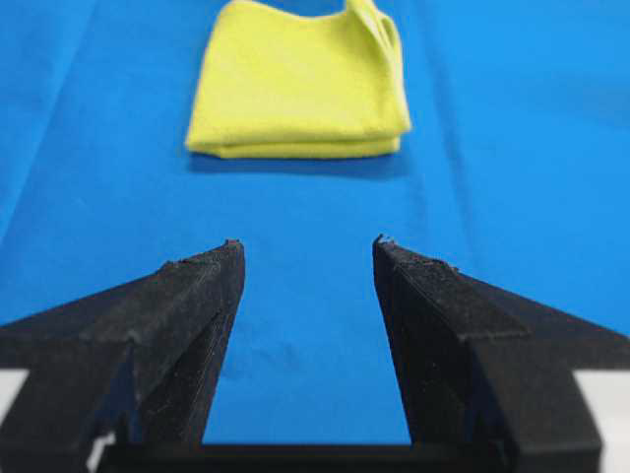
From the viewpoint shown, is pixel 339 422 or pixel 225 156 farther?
pixel 225 156

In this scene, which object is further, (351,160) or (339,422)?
(351,160)

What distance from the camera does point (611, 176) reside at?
1.346 ft

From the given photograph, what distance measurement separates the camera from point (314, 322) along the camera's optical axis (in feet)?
1.117

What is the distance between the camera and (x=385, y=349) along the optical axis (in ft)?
1.082

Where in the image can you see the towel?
(300, 85)

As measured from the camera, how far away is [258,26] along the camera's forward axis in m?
0.476

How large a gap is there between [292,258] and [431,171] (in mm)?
115

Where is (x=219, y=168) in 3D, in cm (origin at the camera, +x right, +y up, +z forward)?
(-5.6, 4.3, 41.4)

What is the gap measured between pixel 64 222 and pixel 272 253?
130mm

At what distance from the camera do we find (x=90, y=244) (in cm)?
37.2

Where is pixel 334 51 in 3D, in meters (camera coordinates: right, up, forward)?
(0.022, 0.133, 0.461)

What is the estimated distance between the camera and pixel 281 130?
1.364ft

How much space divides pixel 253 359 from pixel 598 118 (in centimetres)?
30.5

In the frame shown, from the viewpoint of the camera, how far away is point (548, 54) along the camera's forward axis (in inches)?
19.43

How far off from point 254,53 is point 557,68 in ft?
0.767

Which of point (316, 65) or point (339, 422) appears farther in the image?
point (316, 65)

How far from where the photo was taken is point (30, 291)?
350mm
